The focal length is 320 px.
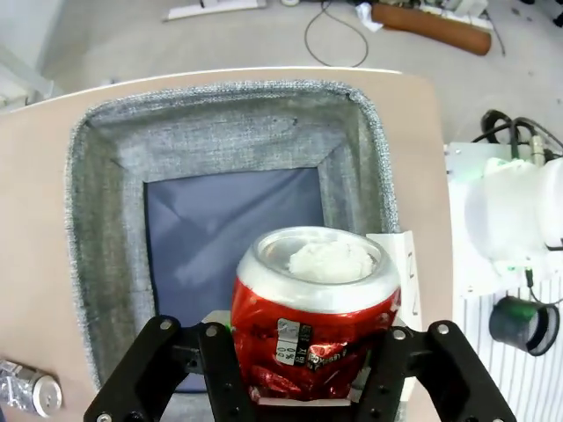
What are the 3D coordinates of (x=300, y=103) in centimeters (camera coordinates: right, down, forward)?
(1.5, -8.7, 23.6)

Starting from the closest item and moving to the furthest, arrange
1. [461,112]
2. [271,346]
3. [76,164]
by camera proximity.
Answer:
[271,346] → [76,164] → [461,112]

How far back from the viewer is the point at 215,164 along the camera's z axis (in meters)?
0.282

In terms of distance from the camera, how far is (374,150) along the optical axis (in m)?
0.219

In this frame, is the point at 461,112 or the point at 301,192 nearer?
the point at 301,192

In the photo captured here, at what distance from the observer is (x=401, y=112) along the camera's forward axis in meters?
0.309

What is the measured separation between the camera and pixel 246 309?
0.081 m

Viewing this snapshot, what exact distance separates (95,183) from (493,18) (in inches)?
79.99

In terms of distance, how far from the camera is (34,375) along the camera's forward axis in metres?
0.254

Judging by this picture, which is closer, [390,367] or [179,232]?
[390,367]

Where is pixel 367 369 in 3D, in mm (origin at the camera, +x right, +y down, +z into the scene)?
(29, 52, 97)

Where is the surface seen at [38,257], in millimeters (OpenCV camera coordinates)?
(-278, 47, 288)

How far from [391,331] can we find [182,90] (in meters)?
0.188

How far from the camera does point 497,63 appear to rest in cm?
123.7

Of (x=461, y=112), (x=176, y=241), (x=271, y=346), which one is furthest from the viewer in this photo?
(x=461, y=112)

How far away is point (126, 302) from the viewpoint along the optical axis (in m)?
0.245

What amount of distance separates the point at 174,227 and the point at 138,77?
121.8 cm

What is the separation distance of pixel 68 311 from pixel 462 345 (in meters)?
0.357

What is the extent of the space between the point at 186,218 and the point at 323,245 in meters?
0.211

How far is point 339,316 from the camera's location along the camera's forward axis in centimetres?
7.4

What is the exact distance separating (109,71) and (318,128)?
1.370 meters

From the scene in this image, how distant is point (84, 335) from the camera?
0.574 feet

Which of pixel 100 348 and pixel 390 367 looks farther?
pixel 100 348
